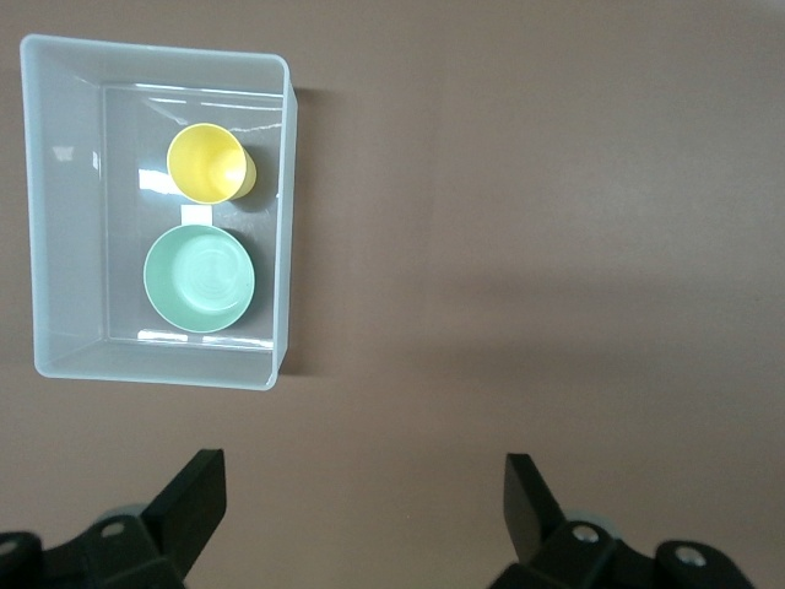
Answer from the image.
<question>Is the bin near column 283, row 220 still farther away than 20 inches along the line the tool tip is pointing?</question>
<answer>No</answer>
<question>how far left right up down to get on the bin
Give it in inches.</question>
<answer>Left by 4.1 inches and up by 4.5 inches</answer>
